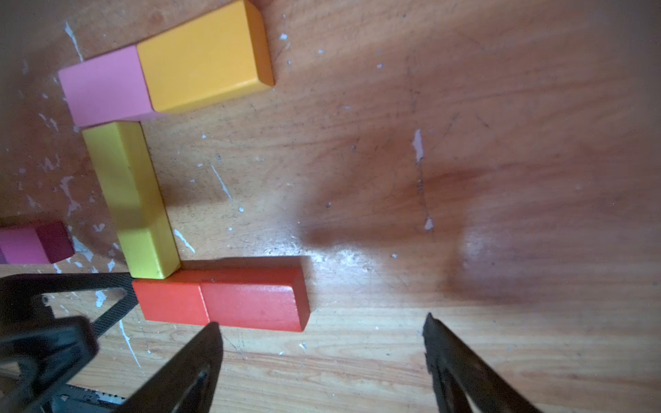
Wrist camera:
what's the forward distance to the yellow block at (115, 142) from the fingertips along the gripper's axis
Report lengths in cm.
approximately 6.9 centimeters
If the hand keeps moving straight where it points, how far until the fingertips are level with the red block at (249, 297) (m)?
approximately 0.032 meters
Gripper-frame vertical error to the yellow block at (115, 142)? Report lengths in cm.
5.7 centimeters up
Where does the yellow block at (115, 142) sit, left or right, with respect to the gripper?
left
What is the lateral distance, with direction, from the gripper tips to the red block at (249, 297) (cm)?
4.3 centimeters to the left
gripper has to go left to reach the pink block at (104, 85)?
yes
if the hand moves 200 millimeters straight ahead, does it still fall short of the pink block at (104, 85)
no
